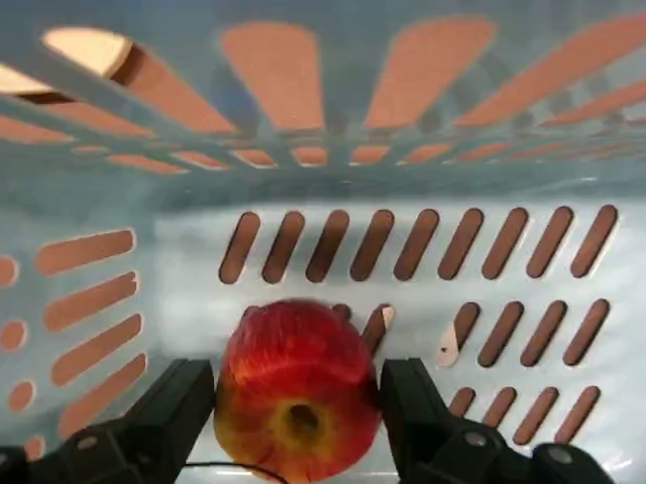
Along the viewing direction, how far away is point (272,120)? No need to be exact. Say it as you would aloud.
=> eight centimetres
Along the viewing direction, how far away is point (39,300)? No need to be exact. Say it as you would aloud.
=> twelve centimetres
Along the viewing direction, how far away is point (214,210)? No need to be exact. Say it as you would aloud.
=> nineteen centimetres
Along the viewing direction, how far away is point (226,396)? No need to be exact. Say it as you would aloud.
=> thirteen centimetres
Along the viewing direction, how far away is point (244,238)? No need to be exact. Say it as you would aloud.
=> nineteen centimetres
Along the viewing direction, how far away is point (382,453)? No need to be exact. Say it as you would aloud.
=> twenty-one centimetres
What's the distance from my viewpoint to point (111,265)? No need to be exact. Say it as you would aloud.
=> sixteen centimetres
Give the 3D distance separating point (39,300) and point (382,453). No need to be exact. Say it as you would aloud.
=> eighteen centimetres
